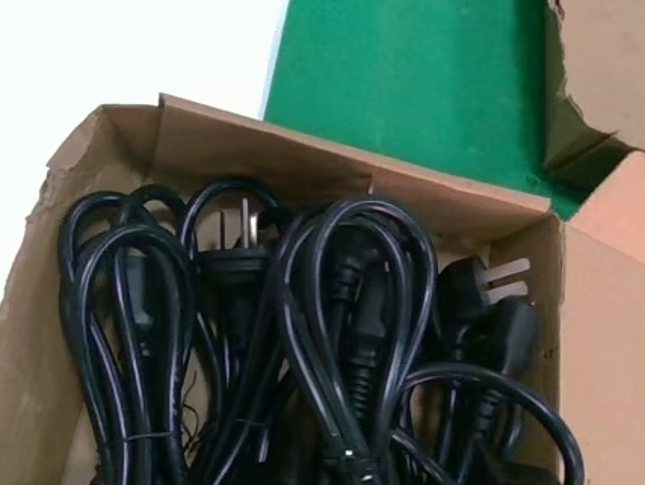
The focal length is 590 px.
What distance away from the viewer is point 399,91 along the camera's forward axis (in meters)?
0.328

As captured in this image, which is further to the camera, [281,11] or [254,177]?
[281,11]

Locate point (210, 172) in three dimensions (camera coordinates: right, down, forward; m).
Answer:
(-0.050, -0.031, 0.266)

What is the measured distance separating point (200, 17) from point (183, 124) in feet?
0.324

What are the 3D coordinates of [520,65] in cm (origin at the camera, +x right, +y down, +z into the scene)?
(12.4, -11.1, 36.3)

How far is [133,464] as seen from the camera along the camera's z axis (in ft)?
0.673

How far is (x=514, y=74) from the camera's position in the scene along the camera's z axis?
0.360 metres

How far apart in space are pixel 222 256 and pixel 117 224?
43 millimetres

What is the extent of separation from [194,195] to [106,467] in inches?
4.41

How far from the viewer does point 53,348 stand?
0.739 ft

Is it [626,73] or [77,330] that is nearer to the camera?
[77,330]

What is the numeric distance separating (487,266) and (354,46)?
142 millimetres

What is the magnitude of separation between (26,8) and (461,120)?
0.227 metres

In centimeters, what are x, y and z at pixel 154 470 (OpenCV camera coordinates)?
(-5.7, 7.8, 20.5)

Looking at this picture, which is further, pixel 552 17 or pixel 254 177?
pixel 552 17

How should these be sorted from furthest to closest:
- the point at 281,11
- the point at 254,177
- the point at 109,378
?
the point at 281,11
the point at 254,177
the point at 109,378

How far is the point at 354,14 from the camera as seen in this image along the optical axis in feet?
1.099

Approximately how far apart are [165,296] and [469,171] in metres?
0.183

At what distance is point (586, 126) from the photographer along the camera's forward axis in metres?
0.296

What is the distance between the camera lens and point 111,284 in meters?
0.223

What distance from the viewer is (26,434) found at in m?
0.213

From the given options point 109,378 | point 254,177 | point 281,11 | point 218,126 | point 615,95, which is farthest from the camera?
point 615,95

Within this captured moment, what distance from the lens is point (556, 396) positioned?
24.0cm
